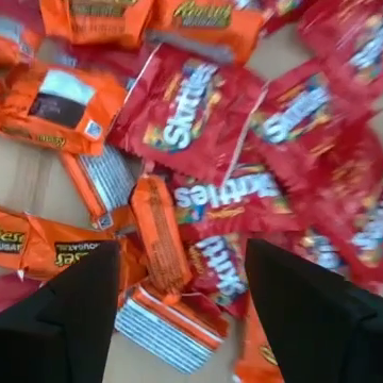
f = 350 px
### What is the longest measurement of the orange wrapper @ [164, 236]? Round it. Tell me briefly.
7 centimetres or so.

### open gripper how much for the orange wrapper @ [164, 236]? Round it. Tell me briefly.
2 centimetres wide.

